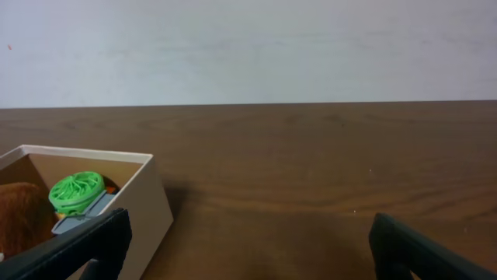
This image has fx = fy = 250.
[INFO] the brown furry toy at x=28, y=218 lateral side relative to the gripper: left
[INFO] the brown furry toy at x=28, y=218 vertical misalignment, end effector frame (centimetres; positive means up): -10.0
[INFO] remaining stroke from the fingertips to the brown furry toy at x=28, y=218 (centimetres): 11.5
